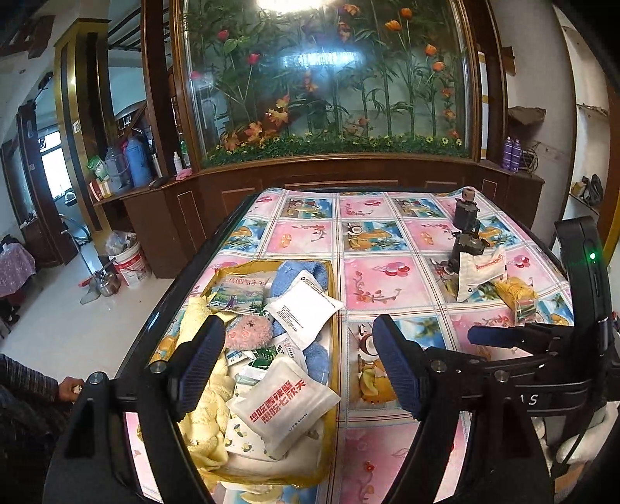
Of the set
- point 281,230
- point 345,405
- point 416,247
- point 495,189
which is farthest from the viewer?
point 495,189

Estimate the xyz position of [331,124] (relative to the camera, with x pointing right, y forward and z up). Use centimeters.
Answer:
(19.7, 125.5, 76.6)

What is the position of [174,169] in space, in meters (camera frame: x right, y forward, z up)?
(-0.854, 1.418, 0.582)

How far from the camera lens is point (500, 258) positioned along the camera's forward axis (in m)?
0.29

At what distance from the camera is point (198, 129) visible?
4.278 feet

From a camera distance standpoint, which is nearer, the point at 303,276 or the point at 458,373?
the point at 458,373

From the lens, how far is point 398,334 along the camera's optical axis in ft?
0.31

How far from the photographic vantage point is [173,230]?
4.822 feet

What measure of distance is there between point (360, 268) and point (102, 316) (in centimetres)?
199.3

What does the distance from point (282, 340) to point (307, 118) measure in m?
1.33

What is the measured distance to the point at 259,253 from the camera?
1.538ft

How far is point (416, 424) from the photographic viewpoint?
0.18 meters

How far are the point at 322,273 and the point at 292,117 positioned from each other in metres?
1.21

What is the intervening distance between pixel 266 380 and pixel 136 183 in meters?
1.75

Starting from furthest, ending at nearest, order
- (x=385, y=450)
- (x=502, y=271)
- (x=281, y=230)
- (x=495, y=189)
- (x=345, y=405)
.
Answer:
(x=495, y=189) > (x=281, y=230) > (x=502, y=271) > (x=345, y=405) > (x=385, y=450)

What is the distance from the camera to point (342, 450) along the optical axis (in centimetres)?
16.9

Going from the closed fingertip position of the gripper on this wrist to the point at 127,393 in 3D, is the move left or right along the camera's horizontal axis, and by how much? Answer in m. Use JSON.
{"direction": "left", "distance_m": 0.058}

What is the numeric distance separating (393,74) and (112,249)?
233.3 cm

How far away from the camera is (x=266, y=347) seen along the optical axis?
25.0cm

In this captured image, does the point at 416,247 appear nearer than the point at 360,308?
No

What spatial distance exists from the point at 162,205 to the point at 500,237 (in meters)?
1.68

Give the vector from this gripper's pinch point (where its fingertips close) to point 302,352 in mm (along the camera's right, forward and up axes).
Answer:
(4, 108, -70)

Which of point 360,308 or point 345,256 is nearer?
point 360,308

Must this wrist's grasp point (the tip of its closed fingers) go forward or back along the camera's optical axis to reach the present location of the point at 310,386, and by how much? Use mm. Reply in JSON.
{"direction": "forward", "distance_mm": 54}

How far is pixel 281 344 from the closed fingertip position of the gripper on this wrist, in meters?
0.14

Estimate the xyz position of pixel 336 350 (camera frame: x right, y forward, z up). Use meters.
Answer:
(0.039, 0.222, -0.096)

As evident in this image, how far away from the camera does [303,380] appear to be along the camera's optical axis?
19.1 centimetres
